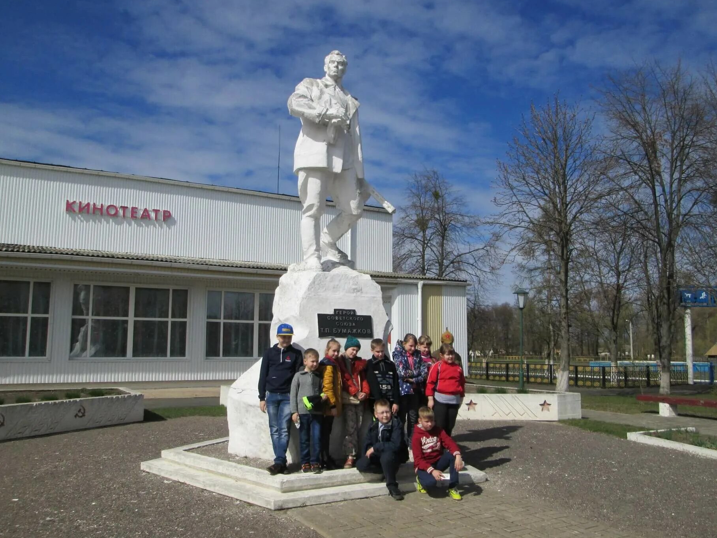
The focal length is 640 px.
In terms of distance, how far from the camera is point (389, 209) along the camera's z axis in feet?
26.6

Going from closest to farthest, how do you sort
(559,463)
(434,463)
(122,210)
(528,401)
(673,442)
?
(434,463)
(559,463)
(673,442)
(528,401)
(122,210)

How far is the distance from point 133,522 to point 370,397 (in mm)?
2500

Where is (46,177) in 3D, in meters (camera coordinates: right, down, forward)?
(-10.26, -3.00, 21.02)

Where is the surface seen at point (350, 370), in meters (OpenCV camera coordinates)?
(-0.09, 1.05, 6.56)

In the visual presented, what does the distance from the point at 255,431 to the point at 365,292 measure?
211 centimetres

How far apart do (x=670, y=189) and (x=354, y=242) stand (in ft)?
39.1

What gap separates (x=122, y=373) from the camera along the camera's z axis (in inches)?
740

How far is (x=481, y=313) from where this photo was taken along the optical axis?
117ft

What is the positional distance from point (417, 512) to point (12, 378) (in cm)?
1564

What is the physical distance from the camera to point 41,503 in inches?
226

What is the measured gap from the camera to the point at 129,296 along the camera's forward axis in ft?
63.1

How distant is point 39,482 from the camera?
6548 mm

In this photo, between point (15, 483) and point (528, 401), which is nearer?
point (15, 483)

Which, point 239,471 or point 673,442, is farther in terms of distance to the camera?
point 673,442

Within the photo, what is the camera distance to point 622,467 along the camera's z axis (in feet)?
25.3

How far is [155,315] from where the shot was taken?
63.9 ft

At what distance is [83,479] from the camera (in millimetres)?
6680

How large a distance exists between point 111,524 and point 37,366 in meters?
14.5

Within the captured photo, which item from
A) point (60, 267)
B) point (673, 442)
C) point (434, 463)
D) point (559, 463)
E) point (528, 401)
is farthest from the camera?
point (60, 267)

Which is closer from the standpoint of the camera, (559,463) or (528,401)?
(559,463)

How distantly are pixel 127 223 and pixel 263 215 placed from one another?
486cm

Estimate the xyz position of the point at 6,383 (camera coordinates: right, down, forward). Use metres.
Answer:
(-9.56, 3.11, 17.40)
